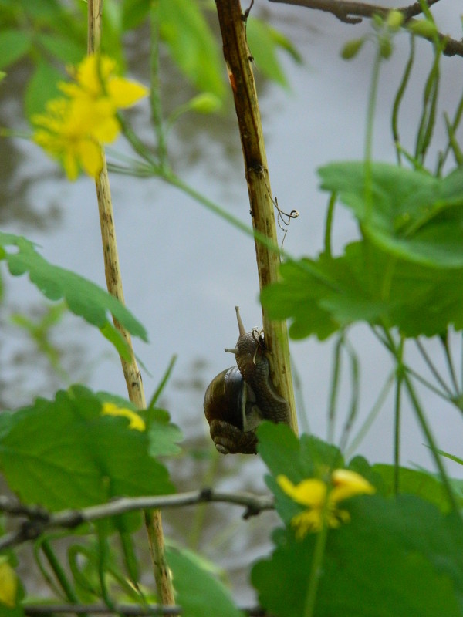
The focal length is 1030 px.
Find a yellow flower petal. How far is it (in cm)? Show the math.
Position in the image: (305, 490)
Edges: (276, 480), (326, 497)
Span in pixels = √((326 - 276)² + (497 - 480)²) = 53 px
True span ≈ 1.2 cm
Depth = focal length × true span / span in pixels = 1030 × 1.2 / 53 = 23.3 cm
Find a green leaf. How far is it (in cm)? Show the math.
Position in the image: (293, 460)
Edges: (281, 424), (299, 510)
Span in pixels = √((299 - 281)² + (510 - 424)²) = 88 px
True span ≈ 2.4 cm
Depth = focal length × true span / span in pixels = 1030 × 2.4 / 88 = 28.1 cm
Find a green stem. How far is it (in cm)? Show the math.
Position in the image: (398, 417)
Edges: (395, 493), (403, 337)
Span in pixels = √((403 - 395)² + (493 - 337)²) = 156 px
True span ≈ 4.2 cm
Depth = focal length × true span / span in pixels = 1030 × 4.2 / 156 = 27.7 cm
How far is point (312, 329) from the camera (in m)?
0.285
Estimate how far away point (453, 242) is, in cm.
24.6
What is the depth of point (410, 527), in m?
0.252
